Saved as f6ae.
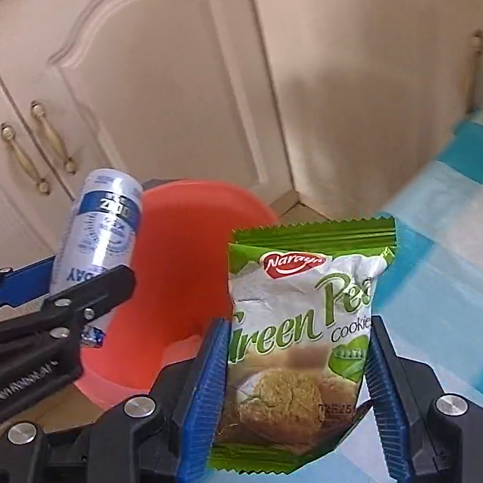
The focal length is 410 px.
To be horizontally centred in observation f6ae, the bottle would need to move right.
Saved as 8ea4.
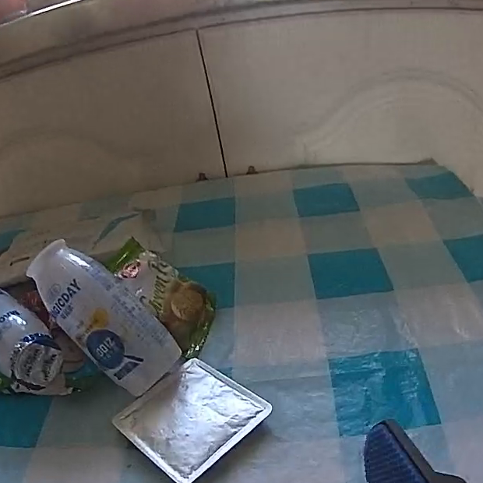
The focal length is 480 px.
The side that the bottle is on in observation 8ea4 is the left.
